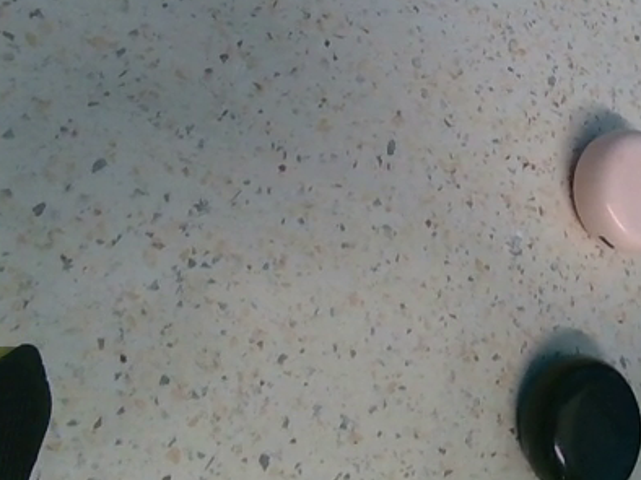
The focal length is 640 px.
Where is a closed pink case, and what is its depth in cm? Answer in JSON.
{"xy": [625, 189], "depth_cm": 24.4}
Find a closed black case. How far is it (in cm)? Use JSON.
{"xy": [579, 428], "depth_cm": 21.5}
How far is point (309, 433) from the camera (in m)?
0.190
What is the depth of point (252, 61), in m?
0.199
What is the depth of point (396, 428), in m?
0.204
